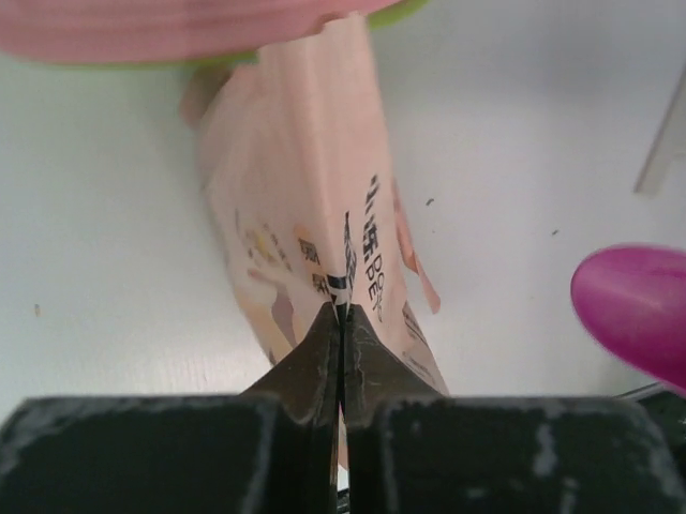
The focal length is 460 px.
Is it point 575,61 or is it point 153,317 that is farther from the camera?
point 575,61

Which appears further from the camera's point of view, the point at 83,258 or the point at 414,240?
the point at 414,240

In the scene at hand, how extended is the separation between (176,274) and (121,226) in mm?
47

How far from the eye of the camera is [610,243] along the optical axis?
0.456 m

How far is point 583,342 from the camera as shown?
1.536 feet

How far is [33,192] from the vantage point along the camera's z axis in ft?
0.927

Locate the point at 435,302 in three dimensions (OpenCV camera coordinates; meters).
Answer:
(0.080, 0.039, 0.398)

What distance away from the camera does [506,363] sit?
43.8cm

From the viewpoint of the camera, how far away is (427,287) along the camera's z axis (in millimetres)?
391

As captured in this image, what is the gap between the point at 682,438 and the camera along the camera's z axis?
0.454m

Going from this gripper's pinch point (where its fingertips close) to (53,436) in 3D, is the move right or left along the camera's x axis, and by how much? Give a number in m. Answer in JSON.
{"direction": "left", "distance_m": 0.021}

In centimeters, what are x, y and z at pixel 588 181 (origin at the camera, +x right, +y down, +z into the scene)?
(23.2, -7.1, 43.0)

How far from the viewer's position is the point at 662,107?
443mm

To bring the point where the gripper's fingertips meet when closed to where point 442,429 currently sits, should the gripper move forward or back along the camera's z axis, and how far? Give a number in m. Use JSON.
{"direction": "back", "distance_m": 0.117}

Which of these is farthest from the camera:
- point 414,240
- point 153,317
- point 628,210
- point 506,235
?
point 628,210

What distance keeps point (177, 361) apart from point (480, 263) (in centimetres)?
26.1

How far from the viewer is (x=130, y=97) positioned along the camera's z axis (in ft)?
0.952

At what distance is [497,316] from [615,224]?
0.515 feet

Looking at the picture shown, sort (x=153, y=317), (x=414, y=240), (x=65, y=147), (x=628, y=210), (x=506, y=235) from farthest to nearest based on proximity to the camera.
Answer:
(x=628, y=210) > (x=506, y=235) > (x=414, y=240) > (x=153, y=317) > (x=65, y=147)

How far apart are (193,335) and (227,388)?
50 millimetres

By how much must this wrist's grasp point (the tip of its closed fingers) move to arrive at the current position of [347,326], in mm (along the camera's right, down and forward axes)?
(1, 0, -28)

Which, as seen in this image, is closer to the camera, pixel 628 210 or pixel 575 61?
pixel 575 61

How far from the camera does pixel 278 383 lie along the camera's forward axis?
84 mm

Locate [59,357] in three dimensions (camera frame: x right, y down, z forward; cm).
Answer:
(-18.8, 6.7, 30.6)

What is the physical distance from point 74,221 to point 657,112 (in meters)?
0.515

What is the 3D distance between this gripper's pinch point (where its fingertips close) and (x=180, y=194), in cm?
20.5

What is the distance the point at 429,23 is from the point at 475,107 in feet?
0.246
